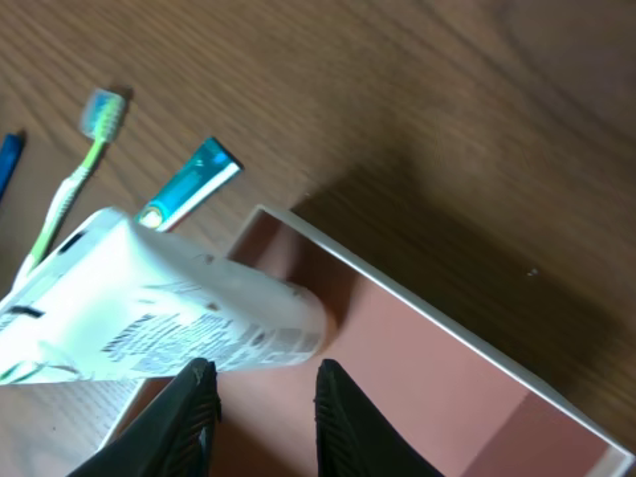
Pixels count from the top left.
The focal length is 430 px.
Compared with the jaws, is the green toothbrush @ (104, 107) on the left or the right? left
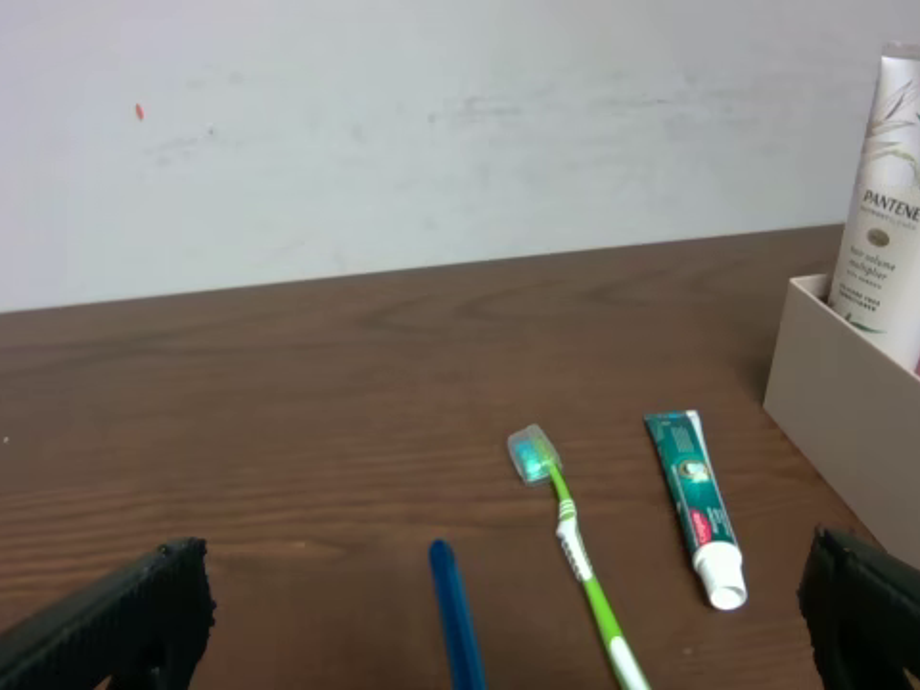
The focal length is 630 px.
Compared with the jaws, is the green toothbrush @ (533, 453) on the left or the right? right
